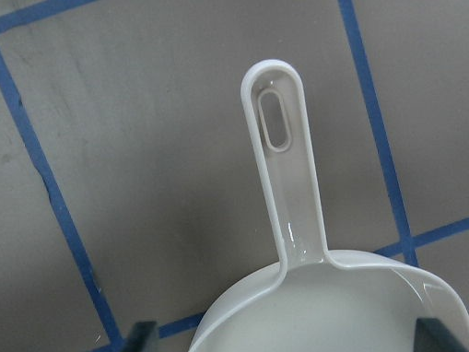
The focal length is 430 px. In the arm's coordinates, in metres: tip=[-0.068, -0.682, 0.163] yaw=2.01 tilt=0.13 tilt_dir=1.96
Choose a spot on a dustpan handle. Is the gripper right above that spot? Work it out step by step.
Dustpan handle: at (273, 98)
Going straight down, the gripper lands at: (246, 223)
Offset right in the picture ~ 0.021 m
Offset up in the picture ~ 0.090 m
Picture right, in the arm's axes = (cos(yaw), sin(yaw)) = (cos(2.01), sin(2.01)) = (-0.425, 0.905)
Picture up, in the arm's axes = (-sin(yaw), cos(yaw)) = (-0.905, -0.425)
Move = offset right * picture right + offset up * picture up = 0.021 * (-0.425, 0.905) + 0.090 * (-0.905, -0.425) = (-0.090, -0.019) m
Target = tip + move = (-0.068, -0.682) + (-0.090, -0.019) = (-0.158, -0.701) m
Distance to move = sqrt((-0.090)**2 + (-0.019)**2) = 0.092 m
Lined up (within 0.02 m)? 0.092 >= 0.02, so no
